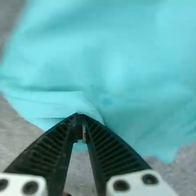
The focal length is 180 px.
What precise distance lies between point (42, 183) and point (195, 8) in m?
0.139

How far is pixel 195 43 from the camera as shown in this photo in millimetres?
138

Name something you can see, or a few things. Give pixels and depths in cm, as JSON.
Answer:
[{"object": "teal shirt", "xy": [128, 61], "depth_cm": 14.2}]

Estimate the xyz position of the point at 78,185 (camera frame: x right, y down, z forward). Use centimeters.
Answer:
(-2.3, 10.4, 22.1)

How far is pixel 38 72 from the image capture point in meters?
0.146

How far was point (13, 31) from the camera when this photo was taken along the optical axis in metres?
0.138

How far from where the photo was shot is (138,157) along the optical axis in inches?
3.69

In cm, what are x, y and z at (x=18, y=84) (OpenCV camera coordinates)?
(-6.6, -1.2, 15.1)

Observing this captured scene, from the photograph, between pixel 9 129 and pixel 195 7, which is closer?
pixel 195 7

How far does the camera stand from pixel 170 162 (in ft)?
0.653

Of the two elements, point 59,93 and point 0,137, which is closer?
point 59,93

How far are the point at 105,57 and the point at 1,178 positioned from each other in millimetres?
101

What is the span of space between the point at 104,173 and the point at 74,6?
0.108m

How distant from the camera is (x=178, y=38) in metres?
0.137

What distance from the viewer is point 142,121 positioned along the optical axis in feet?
0.542

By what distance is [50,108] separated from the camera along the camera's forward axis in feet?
0.515

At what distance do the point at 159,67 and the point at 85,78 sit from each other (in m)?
0.058

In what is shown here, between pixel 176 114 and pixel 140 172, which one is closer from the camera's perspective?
pixel 140 172
